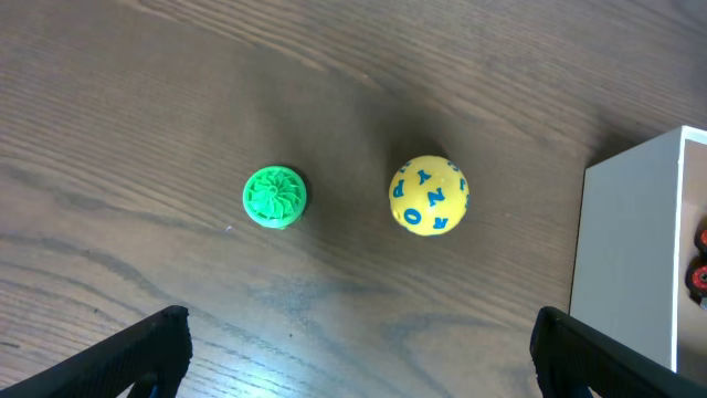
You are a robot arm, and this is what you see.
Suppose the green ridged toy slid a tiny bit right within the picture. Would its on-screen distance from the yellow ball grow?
no
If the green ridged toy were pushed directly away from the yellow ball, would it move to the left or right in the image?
left
